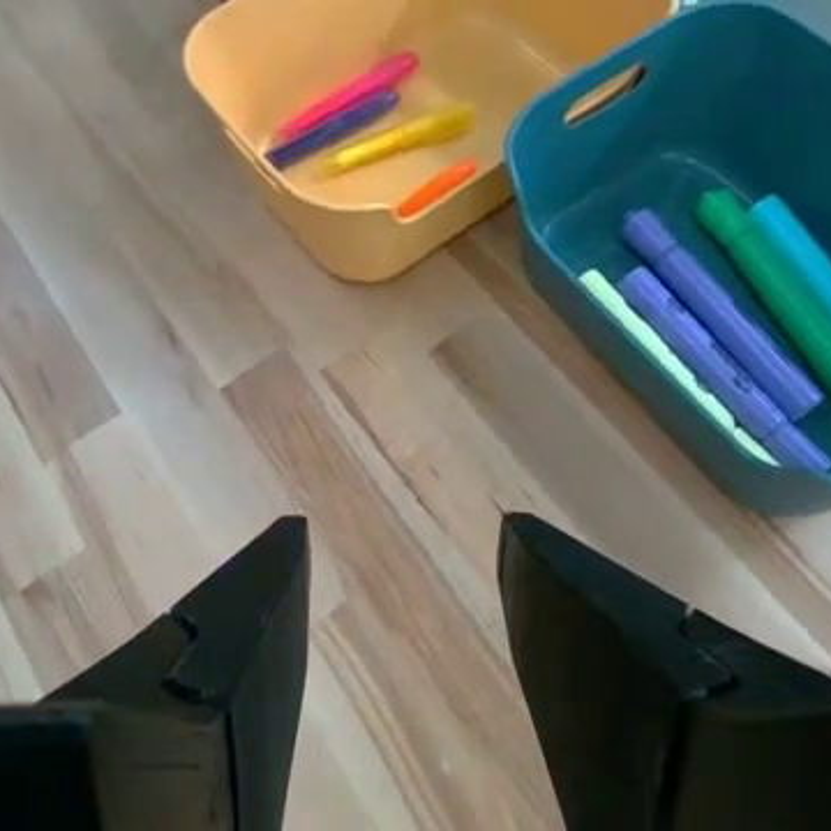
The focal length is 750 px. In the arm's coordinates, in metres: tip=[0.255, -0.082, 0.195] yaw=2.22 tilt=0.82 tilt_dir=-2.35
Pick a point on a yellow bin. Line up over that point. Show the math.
Yellow bin: at (273, 49)
Spot straight below the gripper: (448, 687)
Offset right in the picture ≈ -0.067 m
Offset up in the picture ≈ 0.302 m
Picture right, in the arm's axes = (cos(yaw), sin(yaw)) = (cos(2.22), sin(2.22)) = (-0.605, 0.797)
Picture up, in the arm's axes = (-sin(yaw), cos(yaw)) = (-0.797, -0.605)
Move = offset right × picture right + offset up × picture up = -0.067 × (-0.605, 0.797) + 0.302 × (-0.797, -0.605) = (-0.200, -0.236) m
New position = tip + move = (0.255, -0.082) + (-0.200, -0.236) = (0.055, -0.318) m
Length of the move = √((-0.200)² + (-0.236)²) = 0.309 m
Lined up to begin with (within 0.02 m)? 0.309 ≥ 0.02, so no
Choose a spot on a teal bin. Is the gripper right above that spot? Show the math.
Teal bin: at (751, 114)
Spot straight below the gripper: (448, 687)
Offset right in the picture ≈ 0.157 m
Offset up in the picture ≈ 0.247 m
Picture right, in the arm's axes = (cos(yaw), sin(yaw)) = (cos(2.22), sin(2.22)) = (-0.605, 0.797)
Picture up, in the arm's axes = (-sin(yaw), cos(yaw)) = (-0.797, -0.605)
Move = offset right × picture right + offset up × picture up = 0.157 × (-0.605, 0.797) + 0.247 × (-0.797, -0.605) = (-0.292, -0.024) m
New position = tip + move = (0.255, -0.082) + (-0.292, -0.024) = (-0.037, -0.106) m
Length of the move = √((-0.292)² + (-0.024)²) = 0.293 m
Lined up (within 0.02 m)? 0.293 ≥ 0.02, so no
